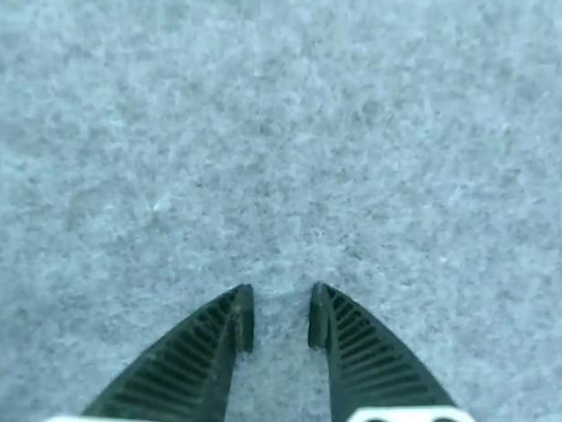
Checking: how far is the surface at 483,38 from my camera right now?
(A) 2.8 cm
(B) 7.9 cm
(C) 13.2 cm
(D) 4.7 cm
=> C
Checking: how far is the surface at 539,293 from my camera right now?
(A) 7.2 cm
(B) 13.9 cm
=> B
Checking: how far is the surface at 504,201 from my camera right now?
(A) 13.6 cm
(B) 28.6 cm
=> A
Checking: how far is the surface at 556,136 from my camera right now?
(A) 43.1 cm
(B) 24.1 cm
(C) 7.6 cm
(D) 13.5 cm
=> D
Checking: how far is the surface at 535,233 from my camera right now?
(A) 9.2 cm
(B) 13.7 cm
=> B
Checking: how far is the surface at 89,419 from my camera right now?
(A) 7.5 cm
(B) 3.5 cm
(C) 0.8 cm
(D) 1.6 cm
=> A
